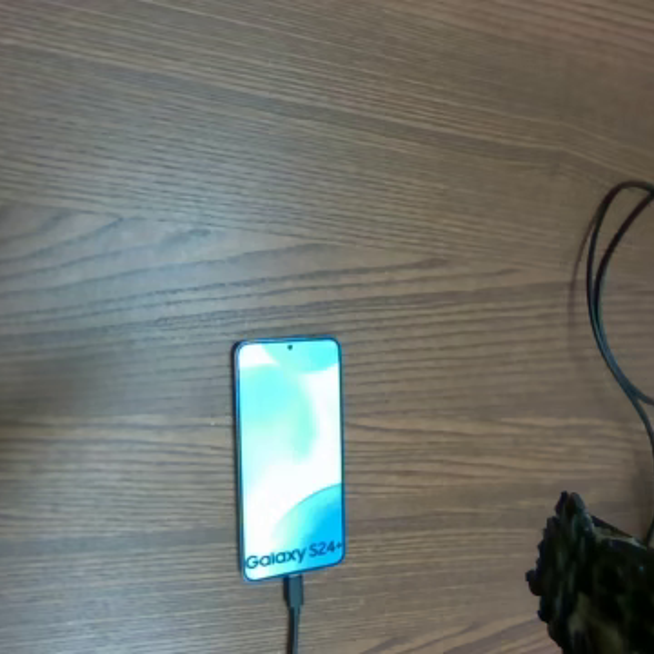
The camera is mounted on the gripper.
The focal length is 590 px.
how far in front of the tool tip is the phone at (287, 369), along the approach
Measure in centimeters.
27
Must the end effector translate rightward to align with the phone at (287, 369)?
yep
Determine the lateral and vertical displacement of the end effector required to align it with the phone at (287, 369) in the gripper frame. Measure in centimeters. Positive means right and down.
(1, 12)
